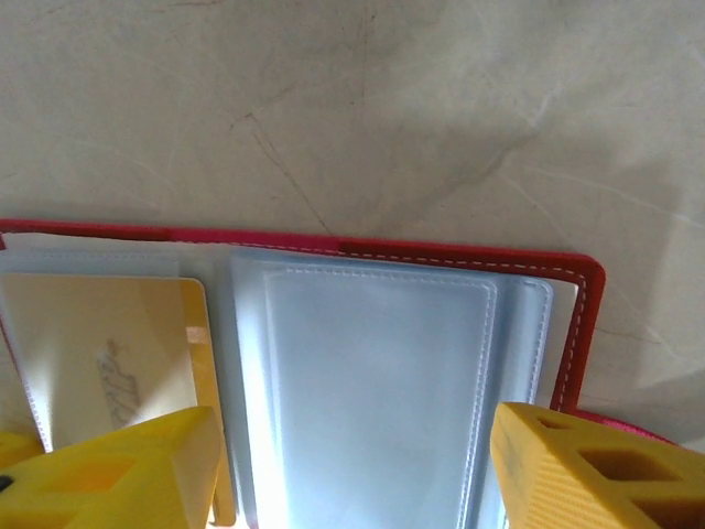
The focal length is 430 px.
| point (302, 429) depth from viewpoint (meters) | 0.11 |
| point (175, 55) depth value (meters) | 0.10 |
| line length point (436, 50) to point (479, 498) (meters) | 0.11 |
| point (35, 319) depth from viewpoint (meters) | 0.11 |
